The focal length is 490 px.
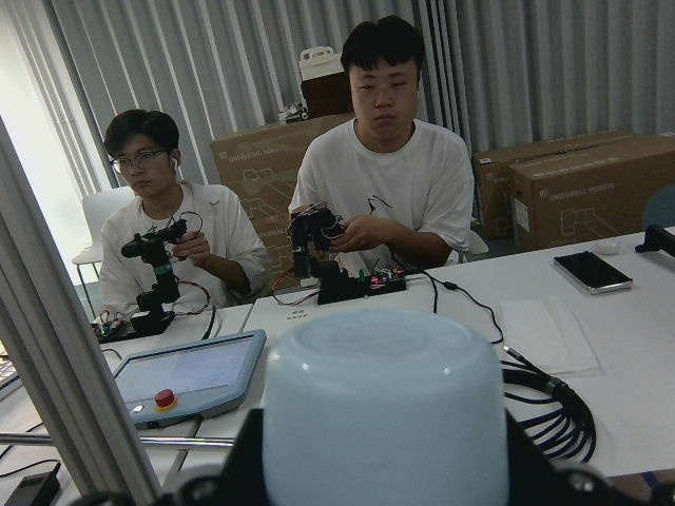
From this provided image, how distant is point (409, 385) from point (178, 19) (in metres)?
3.266

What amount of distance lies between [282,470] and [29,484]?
0.747m

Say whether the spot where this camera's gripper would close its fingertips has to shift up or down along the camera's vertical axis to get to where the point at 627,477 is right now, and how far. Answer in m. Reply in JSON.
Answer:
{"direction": "down", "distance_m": 0.147}

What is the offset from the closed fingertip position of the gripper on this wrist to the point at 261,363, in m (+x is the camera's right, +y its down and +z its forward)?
(-0.160, 0.146, 0.727)

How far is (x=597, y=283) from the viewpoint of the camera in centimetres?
89.2

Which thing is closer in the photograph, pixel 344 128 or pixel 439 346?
pixel 439 346

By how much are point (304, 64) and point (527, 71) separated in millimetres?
1442

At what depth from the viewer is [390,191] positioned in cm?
137.9

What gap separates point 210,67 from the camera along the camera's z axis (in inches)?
117.42

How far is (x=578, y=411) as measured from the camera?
2.013 ft

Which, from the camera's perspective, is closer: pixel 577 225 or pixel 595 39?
pixel 577 225

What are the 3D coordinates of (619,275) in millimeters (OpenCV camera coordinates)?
(511, 47, 900)

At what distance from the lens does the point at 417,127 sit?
1363mm

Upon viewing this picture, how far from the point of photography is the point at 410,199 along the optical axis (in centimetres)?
138.6

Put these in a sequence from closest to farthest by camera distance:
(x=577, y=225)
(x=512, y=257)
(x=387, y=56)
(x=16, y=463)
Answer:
(x=16, y=463) < (x=512, y=257) < (x=387, y=56) < (x=577, y=225)

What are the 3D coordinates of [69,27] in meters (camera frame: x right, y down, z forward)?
(-1.627, -1.320, 2.877)

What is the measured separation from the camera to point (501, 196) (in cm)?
293.7

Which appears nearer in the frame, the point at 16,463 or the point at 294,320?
the point at 16,463

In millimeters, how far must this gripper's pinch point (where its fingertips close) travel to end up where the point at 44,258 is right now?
323

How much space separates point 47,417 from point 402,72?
104.2cm

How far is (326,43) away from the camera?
2979 millimetres

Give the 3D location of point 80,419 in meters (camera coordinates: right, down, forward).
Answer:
(-0.223, 0.143, 0.412)

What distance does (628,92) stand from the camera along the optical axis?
3.093 metres

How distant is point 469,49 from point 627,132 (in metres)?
1.098

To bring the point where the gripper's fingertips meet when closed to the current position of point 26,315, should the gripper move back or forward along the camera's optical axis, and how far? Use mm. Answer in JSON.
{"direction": "forward", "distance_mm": 218}

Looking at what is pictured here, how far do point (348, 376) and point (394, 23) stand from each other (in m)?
1.200

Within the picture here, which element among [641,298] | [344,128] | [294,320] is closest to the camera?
[641,298]
